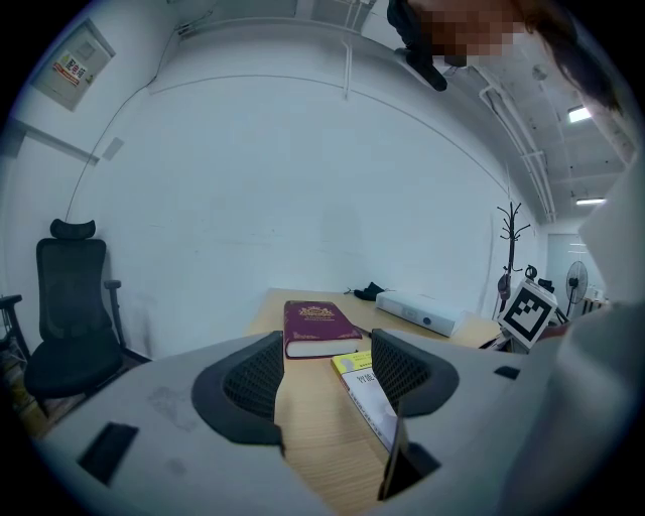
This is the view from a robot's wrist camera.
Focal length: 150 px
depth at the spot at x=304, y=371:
23 cm
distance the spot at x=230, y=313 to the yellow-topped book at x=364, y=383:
75 cm
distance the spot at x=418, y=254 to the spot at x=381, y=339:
103 cm
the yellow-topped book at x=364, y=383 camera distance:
20 cm
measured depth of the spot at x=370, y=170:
81 cm
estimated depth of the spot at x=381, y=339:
8 cm
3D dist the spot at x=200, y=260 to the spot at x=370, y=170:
105 cm
